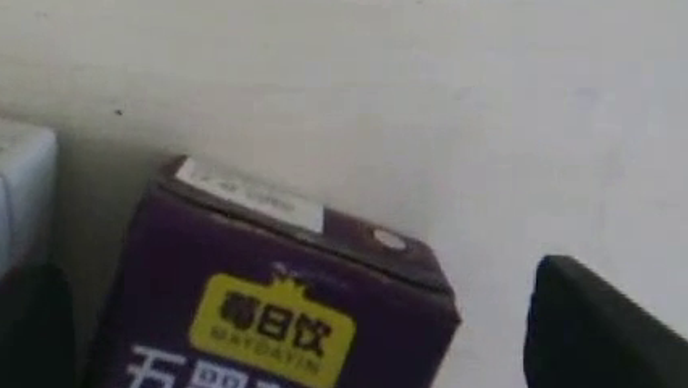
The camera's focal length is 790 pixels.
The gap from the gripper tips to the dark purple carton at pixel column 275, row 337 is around 0.2 inches.
